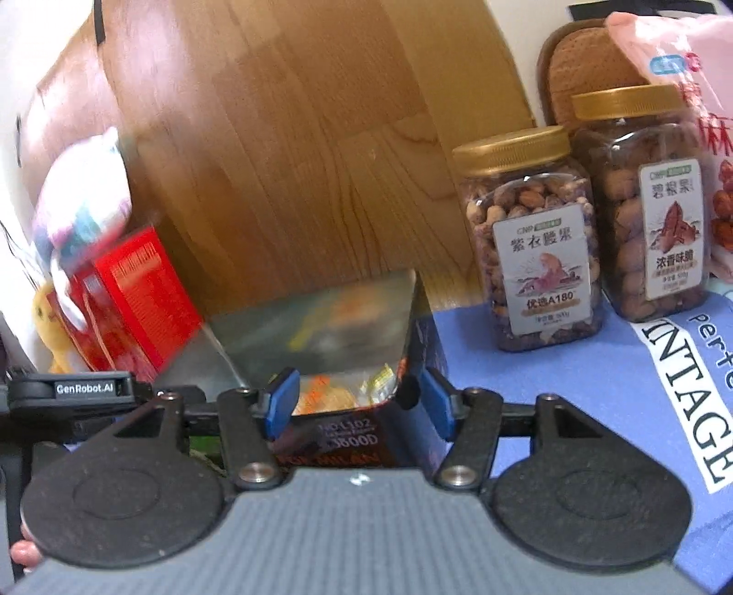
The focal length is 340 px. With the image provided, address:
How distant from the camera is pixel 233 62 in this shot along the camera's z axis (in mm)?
271

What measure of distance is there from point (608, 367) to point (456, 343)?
0.410ft

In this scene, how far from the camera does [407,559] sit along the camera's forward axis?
1.46 inches

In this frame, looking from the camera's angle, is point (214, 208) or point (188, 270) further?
point (188, 270)

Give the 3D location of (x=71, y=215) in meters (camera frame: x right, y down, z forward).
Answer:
(-0.299, -0.081, 0.259)

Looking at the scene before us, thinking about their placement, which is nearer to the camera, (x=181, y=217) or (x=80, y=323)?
(x=80, y=323)

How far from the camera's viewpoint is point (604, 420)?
14.5cm

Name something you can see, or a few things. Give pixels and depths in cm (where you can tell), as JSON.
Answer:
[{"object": "blue cloth", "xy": [527, 389], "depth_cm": 19.4}, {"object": "open dark box", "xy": [426, 348]}]

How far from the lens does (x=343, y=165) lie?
323 millimetres

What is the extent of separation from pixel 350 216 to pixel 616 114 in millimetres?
269

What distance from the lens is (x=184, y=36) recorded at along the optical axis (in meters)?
0.256

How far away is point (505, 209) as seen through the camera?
0.193m

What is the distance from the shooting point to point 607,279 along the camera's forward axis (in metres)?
0.208

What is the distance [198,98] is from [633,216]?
0.412 m

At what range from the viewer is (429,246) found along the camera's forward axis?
1.154 ft

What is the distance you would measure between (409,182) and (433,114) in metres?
0.072

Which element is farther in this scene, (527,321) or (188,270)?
(188,270)

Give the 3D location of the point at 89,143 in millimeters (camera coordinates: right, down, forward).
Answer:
(-324, -181, 290)
